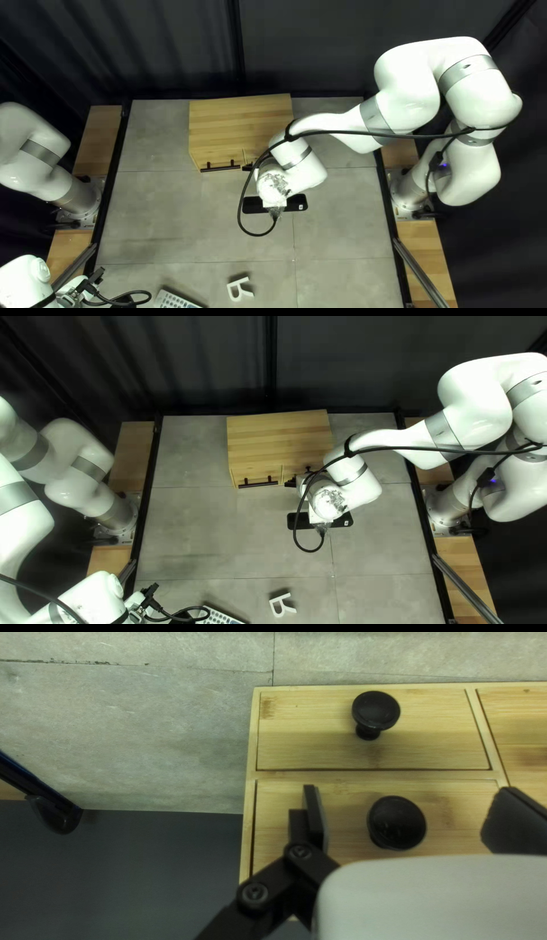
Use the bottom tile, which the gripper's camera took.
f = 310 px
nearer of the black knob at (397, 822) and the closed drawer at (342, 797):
The black knob
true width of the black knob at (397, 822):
30 millimeters
